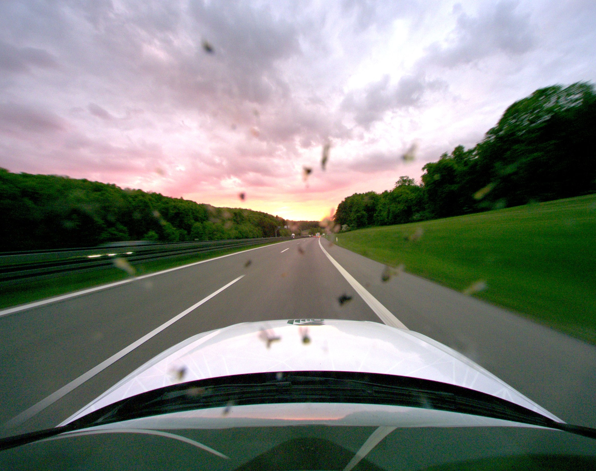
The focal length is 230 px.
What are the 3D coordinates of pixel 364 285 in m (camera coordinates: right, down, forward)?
(1.98, 1.47, 6.72)

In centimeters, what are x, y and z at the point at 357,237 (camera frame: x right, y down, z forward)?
(838, 33, 3137)

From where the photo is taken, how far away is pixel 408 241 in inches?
647

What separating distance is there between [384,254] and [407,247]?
7.14 feet

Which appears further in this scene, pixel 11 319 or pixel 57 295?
pixel 57 295

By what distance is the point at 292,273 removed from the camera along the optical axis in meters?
9.00

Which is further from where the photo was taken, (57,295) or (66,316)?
(57,295)

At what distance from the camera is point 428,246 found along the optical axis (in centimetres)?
1239

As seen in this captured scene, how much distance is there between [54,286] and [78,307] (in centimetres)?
287

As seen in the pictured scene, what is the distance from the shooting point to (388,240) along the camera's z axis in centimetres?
1952

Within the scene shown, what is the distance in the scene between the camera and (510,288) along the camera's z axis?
5019mm

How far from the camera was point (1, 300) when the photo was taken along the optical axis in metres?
5.40

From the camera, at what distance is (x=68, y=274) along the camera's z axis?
693 cm

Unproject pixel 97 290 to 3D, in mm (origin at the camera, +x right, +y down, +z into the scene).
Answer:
(-5864, 1600, 6790)

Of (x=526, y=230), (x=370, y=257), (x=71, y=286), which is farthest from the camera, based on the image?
(x=370, y=257)

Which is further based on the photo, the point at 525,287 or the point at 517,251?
the point at 517,251

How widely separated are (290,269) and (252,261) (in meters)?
4.51

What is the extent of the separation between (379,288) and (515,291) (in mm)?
2922

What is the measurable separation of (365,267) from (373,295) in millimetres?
4856

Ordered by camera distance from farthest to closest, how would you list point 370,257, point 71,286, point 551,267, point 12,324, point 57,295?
point 370,257 → point 71,286 → point 57,295 → point 551,267 → point 12,324

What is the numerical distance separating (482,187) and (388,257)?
7410 cm

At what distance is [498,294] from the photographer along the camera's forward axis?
16.6 ft

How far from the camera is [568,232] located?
7.15 meters
